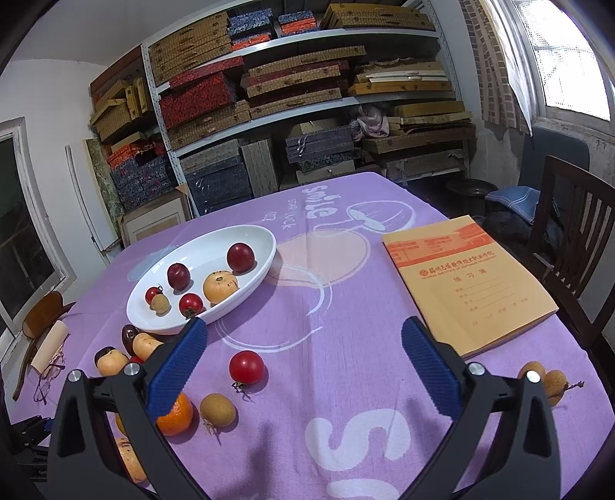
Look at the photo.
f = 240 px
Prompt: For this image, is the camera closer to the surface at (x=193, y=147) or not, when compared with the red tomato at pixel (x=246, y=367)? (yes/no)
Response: no

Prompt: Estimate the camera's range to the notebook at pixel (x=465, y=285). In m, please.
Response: Somewhere near 0.203 m.

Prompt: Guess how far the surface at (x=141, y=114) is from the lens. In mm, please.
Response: Somewhere near 1128 mm.

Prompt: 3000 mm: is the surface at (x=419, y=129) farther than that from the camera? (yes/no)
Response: no

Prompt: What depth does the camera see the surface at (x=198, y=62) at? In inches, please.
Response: The surface at (x=198, y=62) sits about 37.2 in away.

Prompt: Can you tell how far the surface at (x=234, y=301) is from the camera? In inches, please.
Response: 9.8 in.

